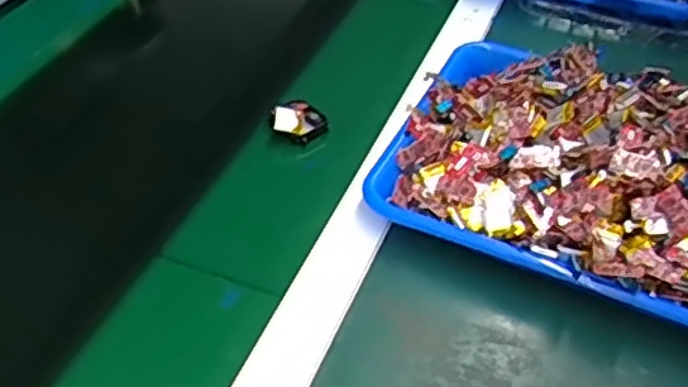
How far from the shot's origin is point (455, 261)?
0.536 m

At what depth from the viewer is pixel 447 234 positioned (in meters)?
0.518

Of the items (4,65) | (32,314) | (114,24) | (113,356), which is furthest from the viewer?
(114,24)

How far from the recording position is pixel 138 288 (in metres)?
0.516

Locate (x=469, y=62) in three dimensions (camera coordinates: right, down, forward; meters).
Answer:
(0.110, -0.114, 0.685)

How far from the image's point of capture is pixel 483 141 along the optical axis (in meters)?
0.563

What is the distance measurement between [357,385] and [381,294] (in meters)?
0.077

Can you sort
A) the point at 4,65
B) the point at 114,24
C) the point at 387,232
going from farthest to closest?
the point at 114,24 > the point at 4,65 > the point at 387,232

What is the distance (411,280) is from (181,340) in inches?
6.20

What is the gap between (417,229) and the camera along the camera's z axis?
0.526 metres

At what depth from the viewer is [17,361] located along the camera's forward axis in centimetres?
59.4

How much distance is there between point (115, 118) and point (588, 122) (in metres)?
1.056

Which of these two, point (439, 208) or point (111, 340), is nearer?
point (111, 340)

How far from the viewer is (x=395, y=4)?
861mm

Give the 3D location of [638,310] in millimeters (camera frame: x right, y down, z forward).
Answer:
(190, 75, 494)

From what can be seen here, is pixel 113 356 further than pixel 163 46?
No

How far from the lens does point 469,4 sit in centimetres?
80.2

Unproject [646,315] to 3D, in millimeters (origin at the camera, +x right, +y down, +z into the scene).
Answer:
(195, 79, 494)

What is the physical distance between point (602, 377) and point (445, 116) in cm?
22.7

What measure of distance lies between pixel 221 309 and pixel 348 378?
96 millimetres

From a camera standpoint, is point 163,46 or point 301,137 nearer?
point 301,137

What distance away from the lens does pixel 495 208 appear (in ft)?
1.717

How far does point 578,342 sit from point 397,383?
0.423 ft
